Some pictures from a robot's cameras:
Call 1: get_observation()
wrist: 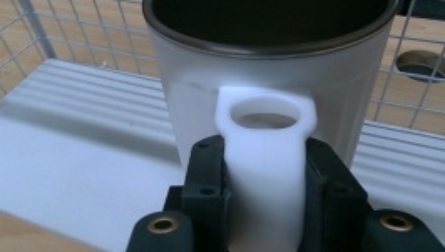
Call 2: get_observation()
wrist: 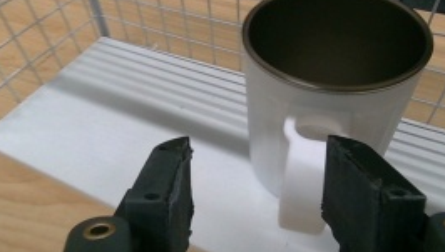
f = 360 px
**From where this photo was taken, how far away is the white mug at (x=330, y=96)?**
14.2 centimeters

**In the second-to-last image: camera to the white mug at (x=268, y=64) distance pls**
9.2 centimeters

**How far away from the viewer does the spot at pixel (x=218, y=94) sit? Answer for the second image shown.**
29.4 centimeters

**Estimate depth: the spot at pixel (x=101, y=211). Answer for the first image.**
22.9 centimeters

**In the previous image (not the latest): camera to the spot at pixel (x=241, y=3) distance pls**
18.0 centimeters

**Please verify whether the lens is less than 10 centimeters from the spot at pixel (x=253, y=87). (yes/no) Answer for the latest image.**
no

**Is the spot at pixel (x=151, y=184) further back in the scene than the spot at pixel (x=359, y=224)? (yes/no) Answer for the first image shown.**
yes

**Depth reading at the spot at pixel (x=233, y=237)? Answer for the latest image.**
21.1 centimeters

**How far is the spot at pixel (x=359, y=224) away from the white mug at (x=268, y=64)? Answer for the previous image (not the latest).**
4.4 centimeters

